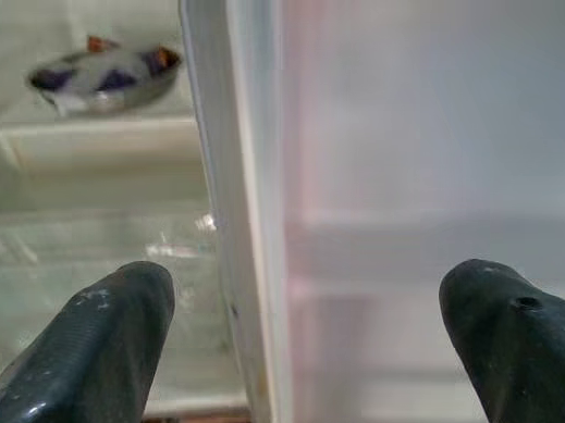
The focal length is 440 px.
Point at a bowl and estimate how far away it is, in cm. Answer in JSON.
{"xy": [105, 77], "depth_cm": 44.3}
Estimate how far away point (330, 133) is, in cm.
24.3
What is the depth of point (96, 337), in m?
0.066
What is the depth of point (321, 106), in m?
0.230
